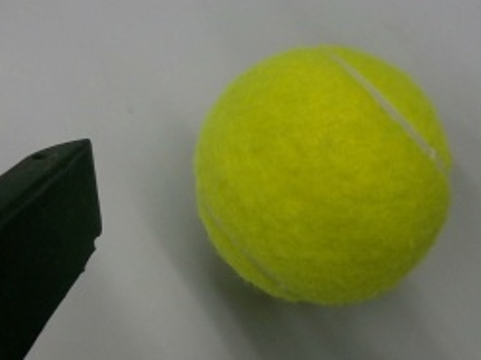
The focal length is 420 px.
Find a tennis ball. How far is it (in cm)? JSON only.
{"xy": [324, 162], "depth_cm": 8.2}
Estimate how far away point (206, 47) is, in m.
0.163
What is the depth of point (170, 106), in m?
0.154
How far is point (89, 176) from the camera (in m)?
0.085
